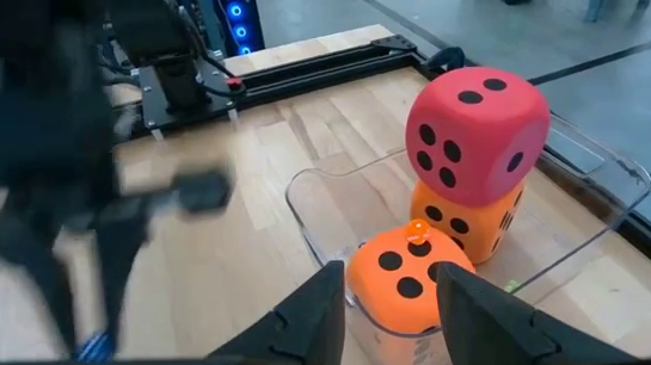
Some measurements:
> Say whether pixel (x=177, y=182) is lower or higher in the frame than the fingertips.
Higher
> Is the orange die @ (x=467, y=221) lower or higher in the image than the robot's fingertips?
Higher
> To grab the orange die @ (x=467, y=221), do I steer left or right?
Right
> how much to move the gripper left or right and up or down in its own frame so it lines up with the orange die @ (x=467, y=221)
0.078m to the right, 0.062m down
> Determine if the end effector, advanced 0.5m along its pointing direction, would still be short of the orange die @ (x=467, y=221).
No
